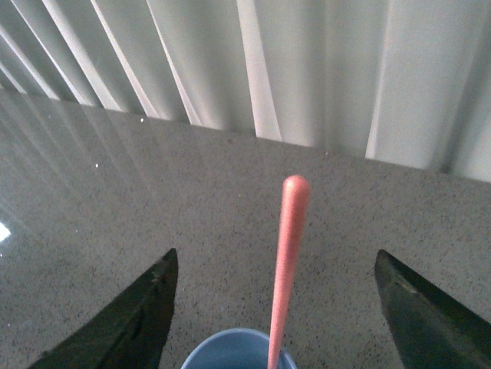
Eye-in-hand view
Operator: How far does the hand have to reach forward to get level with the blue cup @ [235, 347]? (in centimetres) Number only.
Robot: 5.1
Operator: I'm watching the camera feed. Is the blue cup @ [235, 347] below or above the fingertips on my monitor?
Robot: below
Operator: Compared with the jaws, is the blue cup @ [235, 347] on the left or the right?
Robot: left
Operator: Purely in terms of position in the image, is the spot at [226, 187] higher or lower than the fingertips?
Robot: higher
